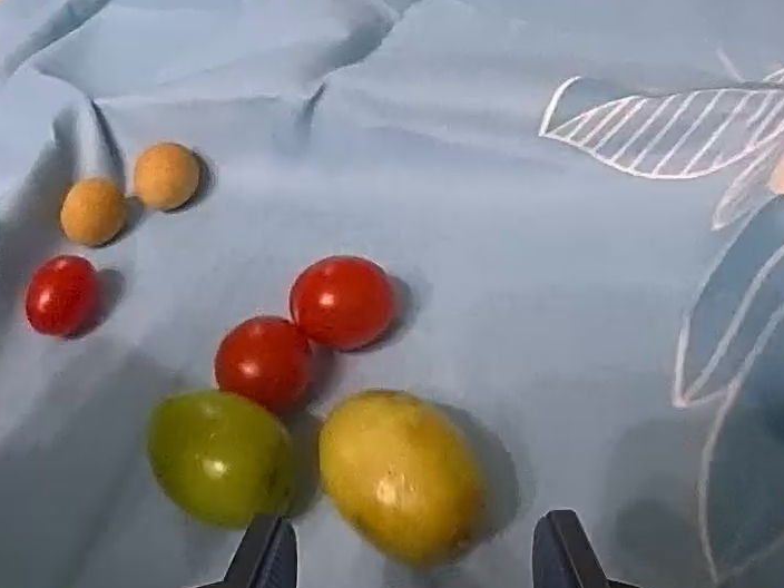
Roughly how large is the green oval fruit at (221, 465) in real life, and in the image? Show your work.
Actual size: about 3.4 cm
Endpoints: (221, 391), (221, 529)
Apparent size = 529 - 391 = 138 px
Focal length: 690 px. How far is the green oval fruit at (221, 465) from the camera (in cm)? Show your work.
Distance = focal length * actual size / apparent size = 690 * 3.4 / 138 = 17.0 cm
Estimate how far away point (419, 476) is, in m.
0.145
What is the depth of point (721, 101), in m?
0.203
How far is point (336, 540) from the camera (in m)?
0.168
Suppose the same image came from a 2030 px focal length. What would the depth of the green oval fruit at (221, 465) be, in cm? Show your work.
Distance = focal length * actual size / apparent size = 2030 * 3.4 / 138 = 50.0 cm
